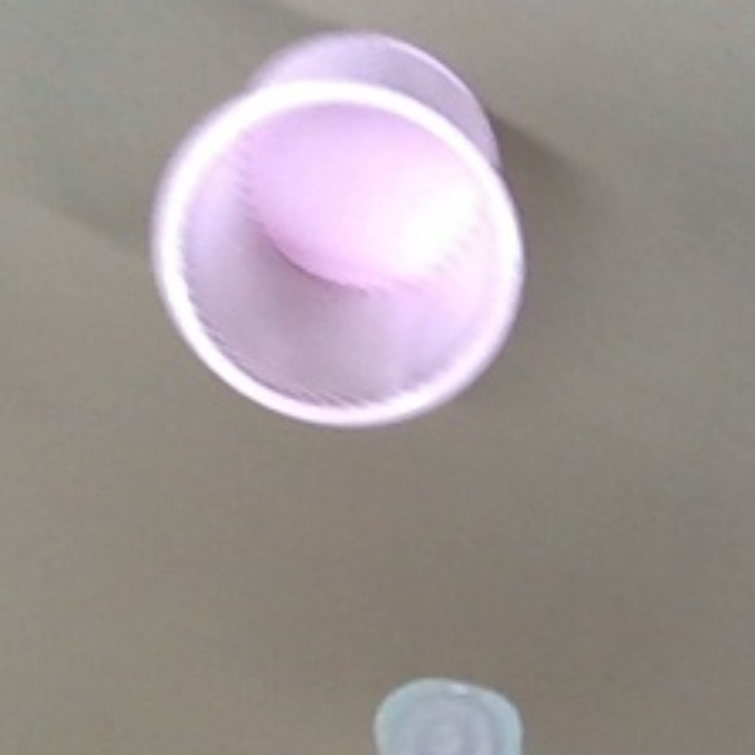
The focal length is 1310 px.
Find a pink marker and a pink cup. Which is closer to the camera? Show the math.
Pink marker: at (444, 736), depth ~ 13.8 cm
Pink cup: at (333, 233), depth ~ 41.2 cm
Comparison: 13.8 < 41.2
Closer: pink marker
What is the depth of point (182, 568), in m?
0.469
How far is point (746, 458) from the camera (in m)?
0.463
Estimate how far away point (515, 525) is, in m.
0.469
